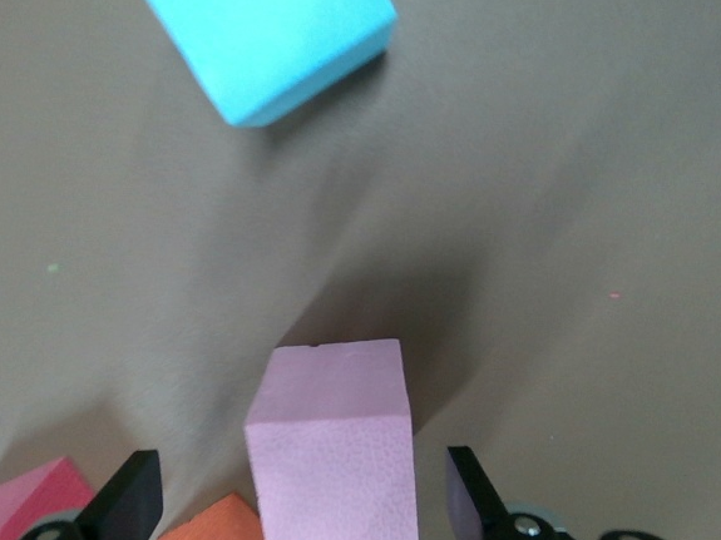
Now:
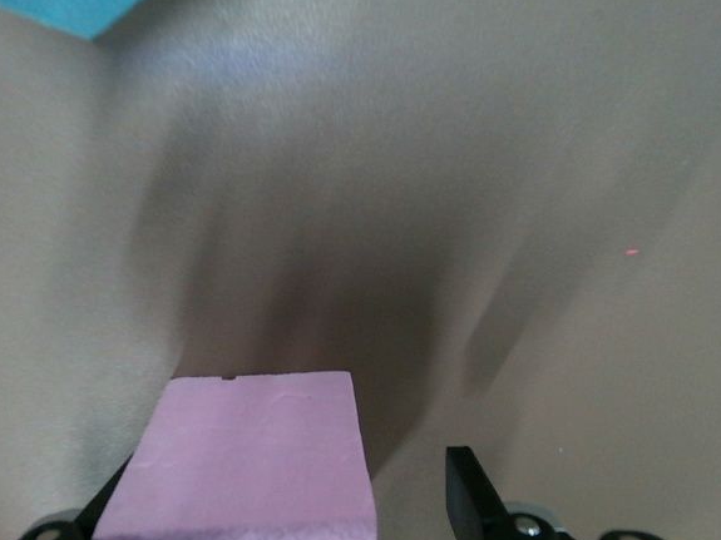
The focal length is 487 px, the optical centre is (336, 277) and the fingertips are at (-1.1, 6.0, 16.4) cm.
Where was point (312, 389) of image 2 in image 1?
[371, 349]
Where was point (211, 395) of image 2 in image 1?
[303, 355]
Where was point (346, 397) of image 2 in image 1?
[395, 354]
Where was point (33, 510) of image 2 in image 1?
[181, 439]
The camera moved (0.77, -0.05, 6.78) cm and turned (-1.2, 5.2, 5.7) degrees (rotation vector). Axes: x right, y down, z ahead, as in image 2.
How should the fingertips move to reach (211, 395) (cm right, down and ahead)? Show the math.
In image 1: (303, 355)
Lens distortion: small
With the camera's turn undone = (303, 355) rotated by (1.2, -5.2, -5.7) degrees = (266, 350)
Disparity in x = 266 - 211 = 55 px
Pixels from centre = 266 - 336 = -70 px
Depth = (focal length * move right - pixels from centre * move ahead) / disparity = (487 * 0.77 - (-70) * 6.78) / 55 = (374.99 - (-474.6)) / 55 = 849.59 / 55 = 15.4 cm
Right of the camera = (x - centre x) * depth / focal length = (211 - 336) * 15.4 / 487 = -4.0 cm
Down from the camera = (y - centre y) * depth / focal length = (395 - 277) * 15.4 / 487 = 3.7 cm
Offset = (right, down, depth) - fingertips = (-4.0, 3.7, 15.4) - (-1.1, 6.0, 16.4) = (-2.9, -2.3, -1.0) cm
Is that point where the fingertips would close? no
